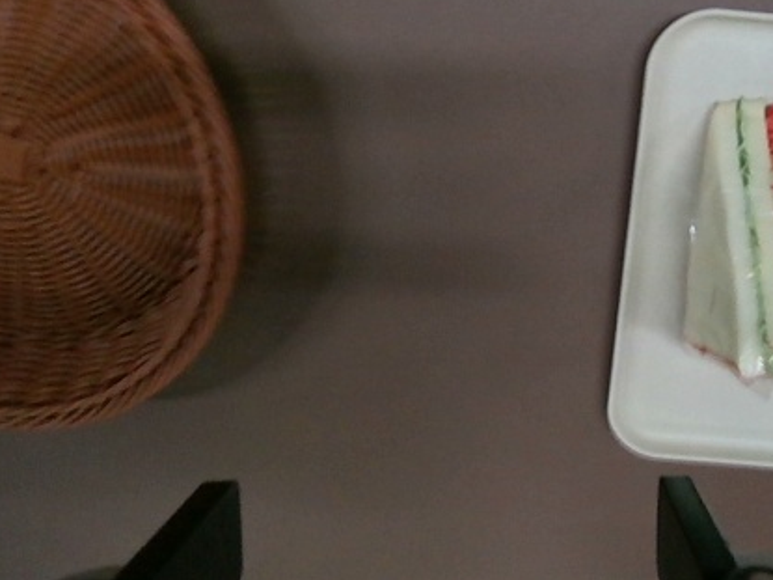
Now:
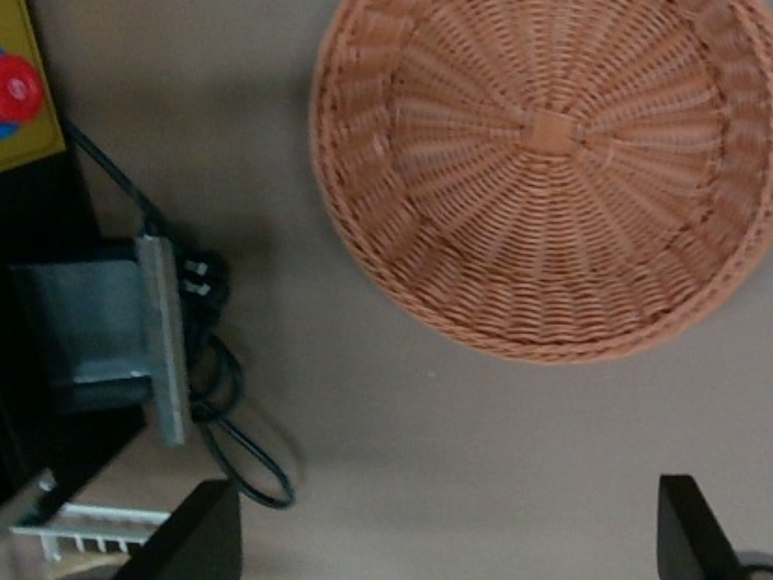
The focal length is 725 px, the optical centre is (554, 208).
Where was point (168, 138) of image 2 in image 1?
out of view
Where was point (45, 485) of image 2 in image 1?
out of view
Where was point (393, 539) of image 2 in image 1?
out of view
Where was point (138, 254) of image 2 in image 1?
out of view
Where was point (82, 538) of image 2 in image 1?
out of view
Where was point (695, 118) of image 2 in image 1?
[173, 157]
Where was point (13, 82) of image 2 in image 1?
out of view
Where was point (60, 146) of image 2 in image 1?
out of view
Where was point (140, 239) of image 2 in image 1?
out of view
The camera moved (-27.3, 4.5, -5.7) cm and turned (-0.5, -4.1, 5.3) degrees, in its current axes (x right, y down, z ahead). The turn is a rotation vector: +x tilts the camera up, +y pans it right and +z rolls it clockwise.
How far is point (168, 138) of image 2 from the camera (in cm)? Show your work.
Same point in image 1: out of view, so can't triangulate
Estimated depth ≈ 51.0 cm
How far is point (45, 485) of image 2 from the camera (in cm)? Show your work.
Same point in image 1: out of view, so can't triangulate
Estimated depth ≈ 46.9 cm
